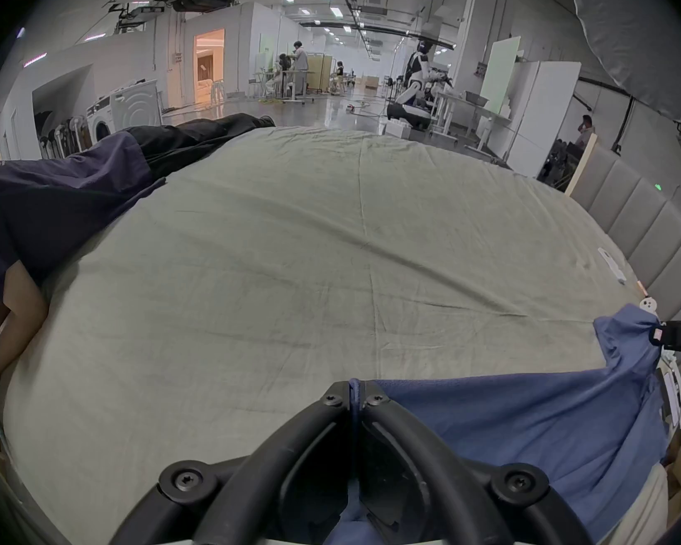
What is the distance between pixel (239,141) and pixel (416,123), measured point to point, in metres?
3.482
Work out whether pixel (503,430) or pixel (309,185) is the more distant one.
pixel (309,185)
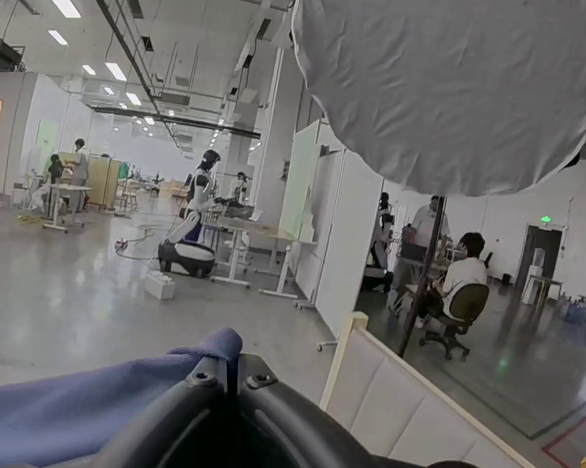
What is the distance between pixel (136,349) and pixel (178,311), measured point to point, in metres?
0.805
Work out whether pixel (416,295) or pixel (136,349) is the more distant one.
pixel (136,349)
